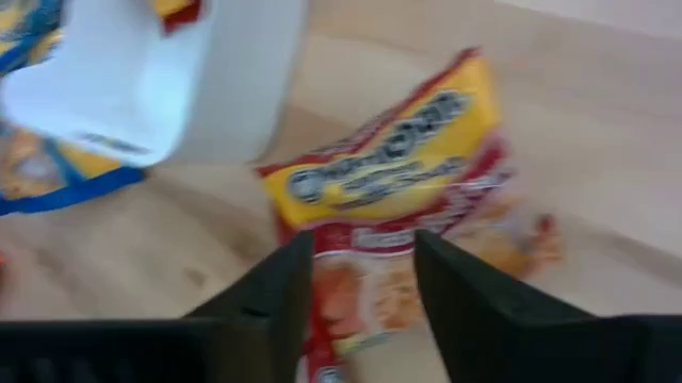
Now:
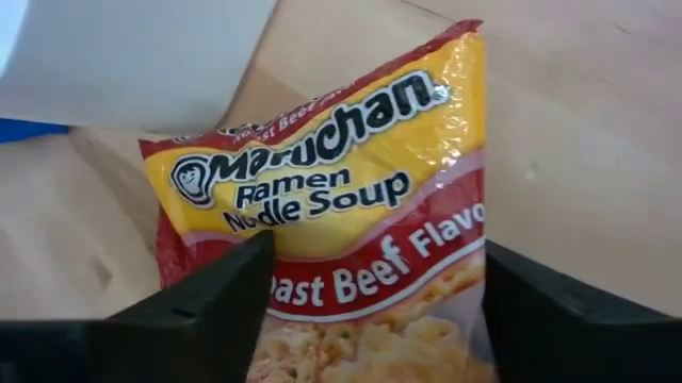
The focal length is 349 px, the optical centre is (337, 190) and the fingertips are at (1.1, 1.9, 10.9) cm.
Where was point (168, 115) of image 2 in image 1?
[246, 148]
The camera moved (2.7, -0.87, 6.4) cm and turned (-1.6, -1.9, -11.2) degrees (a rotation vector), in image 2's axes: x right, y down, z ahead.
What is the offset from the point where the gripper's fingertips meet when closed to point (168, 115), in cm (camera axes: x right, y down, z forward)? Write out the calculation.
Same point in image 1: (246, 148)
Lens distortion: small
Corrected for the turn = (246, 148) rotated by (1.6, 1.9, 11.2) degrees = (269, 123)
Disparity in x = 269 - 168 = 101 px
Pixels from centre = 269 - 337 = -68 px
Depth = (focal length · move right - pixels from centre · move ahead) / disparity = (349 · 2.7 - (-68) · 6.4) / 101 = (942.3 - (-435.2)) / 101 = 1377.5 / 101 = 13.6 cm
Right of the camera = (x - centre x) · depth / focal length = (168 - 337) · 13.6 / 349 = -6.6 cm
Down from the camera = (y - centre y) · depth / focal length = (115 - 190) · 13.6 / 349 = -2.9 cm
Offset = (right, down, depth) - fingertips = (-6.6, -2.9, 13.6) - (1.1, 1.9, 10.9) = (-7.7, -4.8, 2.7) cm
Is that point where the fingertips would close? no
